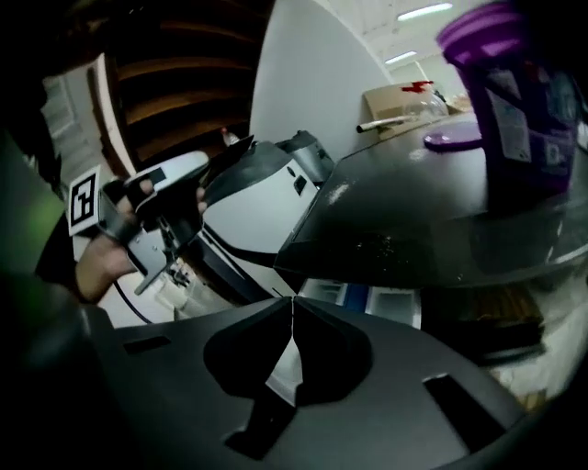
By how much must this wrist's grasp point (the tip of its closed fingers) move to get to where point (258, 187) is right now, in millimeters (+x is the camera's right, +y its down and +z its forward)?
(-102, -186, 303)

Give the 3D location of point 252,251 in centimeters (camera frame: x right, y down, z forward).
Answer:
(-15.5, 7.8, 50.0)

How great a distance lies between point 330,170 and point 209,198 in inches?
37.07

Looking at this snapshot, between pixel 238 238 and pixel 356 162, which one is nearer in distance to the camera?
pixel 356 162

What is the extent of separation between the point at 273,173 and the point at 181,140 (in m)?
1.03

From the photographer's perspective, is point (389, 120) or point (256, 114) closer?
point (389, 120)

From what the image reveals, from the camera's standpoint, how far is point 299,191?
522 mm

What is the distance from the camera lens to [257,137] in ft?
4.65

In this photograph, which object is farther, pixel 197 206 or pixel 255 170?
pixel 255 170

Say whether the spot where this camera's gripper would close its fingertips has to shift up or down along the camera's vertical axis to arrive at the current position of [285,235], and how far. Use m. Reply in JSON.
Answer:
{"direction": "up", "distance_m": 0.037}

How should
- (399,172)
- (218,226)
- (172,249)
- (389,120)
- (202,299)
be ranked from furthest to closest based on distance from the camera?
1. (202,299)
2. (389,120)
3. (218,226)
4. (399,172)
5. (172,249)

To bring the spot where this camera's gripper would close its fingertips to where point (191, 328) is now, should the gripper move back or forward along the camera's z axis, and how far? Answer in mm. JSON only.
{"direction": "back", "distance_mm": 61}

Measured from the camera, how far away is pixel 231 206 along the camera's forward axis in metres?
0.41

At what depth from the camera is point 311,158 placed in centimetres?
94.0

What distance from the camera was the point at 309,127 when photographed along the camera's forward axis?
118.4cm

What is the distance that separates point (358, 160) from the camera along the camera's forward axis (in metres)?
0.39

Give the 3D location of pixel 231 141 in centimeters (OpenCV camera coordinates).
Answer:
(-31.4, -44.4, 58.9)

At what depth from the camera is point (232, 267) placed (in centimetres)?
58.5

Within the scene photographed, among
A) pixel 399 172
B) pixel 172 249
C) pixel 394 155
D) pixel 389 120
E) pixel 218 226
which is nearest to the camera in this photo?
pixel 172 249

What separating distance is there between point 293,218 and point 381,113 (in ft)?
3.71

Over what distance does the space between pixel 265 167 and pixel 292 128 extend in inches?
46.17

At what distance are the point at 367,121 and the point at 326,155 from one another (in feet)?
1.70

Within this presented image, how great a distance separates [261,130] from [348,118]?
932mm

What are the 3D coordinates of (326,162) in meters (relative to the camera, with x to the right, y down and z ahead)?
(0.266, -0.566, 1.058)

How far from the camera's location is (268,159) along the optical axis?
0.46 meters

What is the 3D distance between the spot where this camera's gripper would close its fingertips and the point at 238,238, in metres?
0.42

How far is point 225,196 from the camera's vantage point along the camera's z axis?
397 mm
